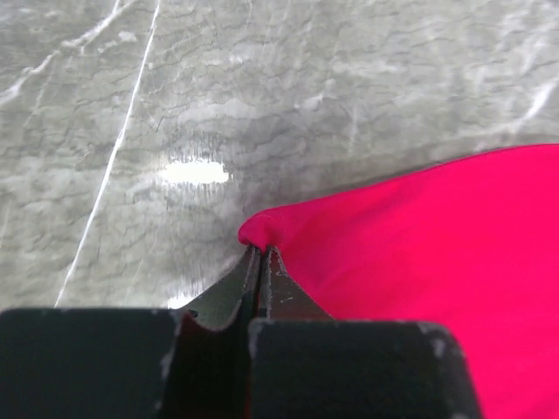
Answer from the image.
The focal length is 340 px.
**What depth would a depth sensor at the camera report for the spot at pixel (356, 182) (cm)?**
20.3

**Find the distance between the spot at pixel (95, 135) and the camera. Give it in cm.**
18.7

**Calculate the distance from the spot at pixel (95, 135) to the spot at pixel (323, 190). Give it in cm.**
13.1

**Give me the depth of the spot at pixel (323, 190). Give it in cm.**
20.2

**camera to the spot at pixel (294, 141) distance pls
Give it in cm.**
19.7

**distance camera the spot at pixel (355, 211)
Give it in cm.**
20.3

